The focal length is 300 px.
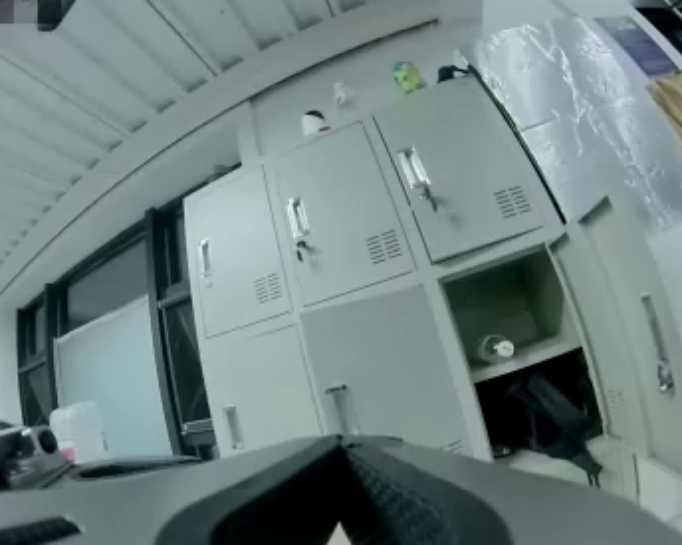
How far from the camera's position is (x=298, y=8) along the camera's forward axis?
1.229 meters

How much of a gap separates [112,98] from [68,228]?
111.1 cm

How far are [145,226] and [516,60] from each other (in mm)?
2214

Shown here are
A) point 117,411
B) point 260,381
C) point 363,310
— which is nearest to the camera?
point 363,310

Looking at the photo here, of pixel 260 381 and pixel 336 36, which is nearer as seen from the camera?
pixel 260 381

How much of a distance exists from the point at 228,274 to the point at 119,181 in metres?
1.541

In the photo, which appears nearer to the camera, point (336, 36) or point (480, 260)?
point (480, 260)

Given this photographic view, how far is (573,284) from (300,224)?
604 mm

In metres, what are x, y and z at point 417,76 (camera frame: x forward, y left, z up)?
(0.751, -0.214, 0.554)

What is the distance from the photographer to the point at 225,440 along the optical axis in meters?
0.645

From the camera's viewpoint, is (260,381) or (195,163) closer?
(260,381)

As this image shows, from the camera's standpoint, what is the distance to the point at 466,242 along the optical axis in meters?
0.572

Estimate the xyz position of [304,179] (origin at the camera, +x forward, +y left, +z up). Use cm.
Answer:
(73.3, 9.2, 23.4)

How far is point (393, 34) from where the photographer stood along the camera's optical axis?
1.322m

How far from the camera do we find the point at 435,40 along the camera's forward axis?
49.44 inches

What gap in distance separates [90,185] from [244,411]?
2032mm

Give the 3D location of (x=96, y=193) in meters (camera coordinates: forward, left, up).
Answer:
(1.664, 1.645, 0.550)

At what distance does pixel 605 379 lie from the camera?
44.6 cm

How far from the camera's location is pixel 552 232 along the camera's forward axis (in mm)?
539

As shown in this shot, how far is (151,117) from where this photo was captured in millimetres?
1541

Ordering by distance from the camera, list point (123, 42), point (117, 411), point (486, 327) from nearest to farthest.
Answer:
point (486, 327) → point (123, 42) → point (117, 411)

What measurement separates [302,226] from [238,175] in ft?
0.895

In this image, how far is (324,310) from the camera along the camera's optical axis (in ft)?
1.813
